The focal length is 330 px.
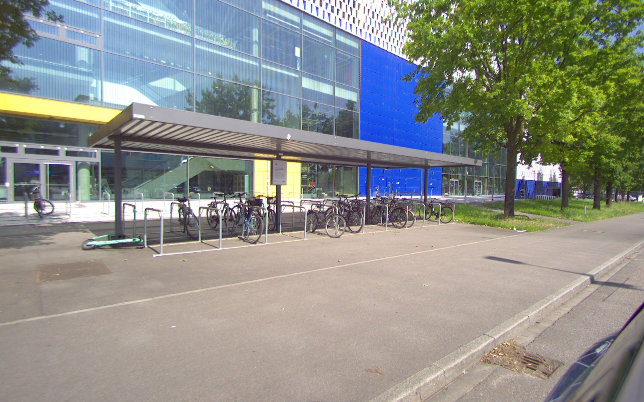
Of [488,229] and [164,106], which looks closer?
[164,106]

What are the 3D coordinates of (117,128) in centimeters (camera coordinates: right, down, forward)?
(-375, -124, 623)

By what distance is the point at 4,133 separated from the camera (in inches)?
1115

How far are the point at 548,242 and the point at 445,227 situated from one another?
3282 mm

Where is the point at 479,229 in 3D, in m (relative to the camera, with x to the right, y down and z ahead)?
(6.03, 1.16, 12.39)

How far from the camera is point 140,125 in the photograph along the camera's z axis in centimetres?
631

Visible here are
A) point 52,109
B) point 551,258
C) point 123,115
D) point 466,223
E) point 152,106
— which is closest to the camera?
point 152,106

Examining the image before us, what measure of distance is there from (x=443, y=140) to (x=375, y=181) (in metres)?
15.1

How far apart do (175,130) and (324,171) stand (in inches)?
1574

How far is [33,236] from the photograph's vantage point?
844 cm

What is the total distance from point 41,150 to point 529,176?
75.8m

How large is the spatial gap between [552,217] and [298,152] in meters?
16.7

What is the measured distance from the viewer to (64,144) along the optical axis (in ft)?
59.2

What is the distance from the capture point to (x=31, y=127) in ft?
91.9

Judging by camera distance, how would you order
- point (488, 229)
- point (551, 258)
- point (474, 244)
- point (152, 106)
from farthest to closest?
point (488, 229), point (474, 244), point (551, 258), point (152, 106)

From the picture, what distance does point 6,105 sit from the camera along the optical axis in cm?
1584

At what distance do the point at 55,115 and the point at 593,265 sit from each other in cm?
2236

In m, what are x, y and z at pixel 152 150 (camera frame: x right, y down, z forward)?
(-4.96, -1.35, 10.01)

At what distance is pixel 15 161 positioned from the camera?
55.4ft

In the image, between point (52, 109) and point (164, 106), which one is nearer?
point (164, 106)

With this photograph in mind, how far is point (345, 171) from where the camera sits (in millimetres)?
54563

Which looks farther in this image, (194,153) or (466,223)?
(466,223)

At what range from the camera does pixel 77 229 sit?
948 cm
